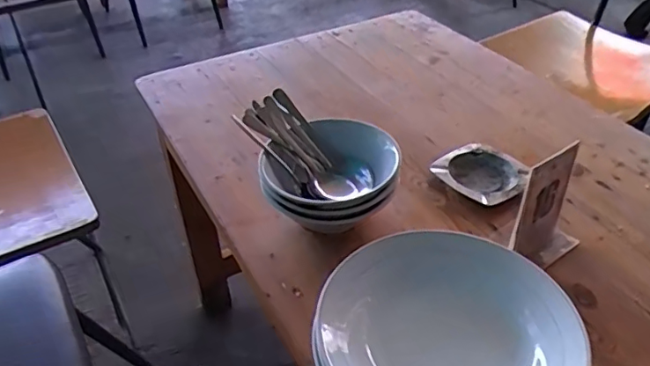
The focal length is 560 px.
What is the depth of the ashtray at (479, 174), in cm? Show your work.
Opposite edges: (444, 154), (521, 192)
Physical size ≈ 11.1 cm
Size in pixels = √((521 - 444)² + (192 - 154)²) = 86 px
Depth = focal length × physical size / size in pixels = 560 × 11.1 / 86 = 72.3 cm
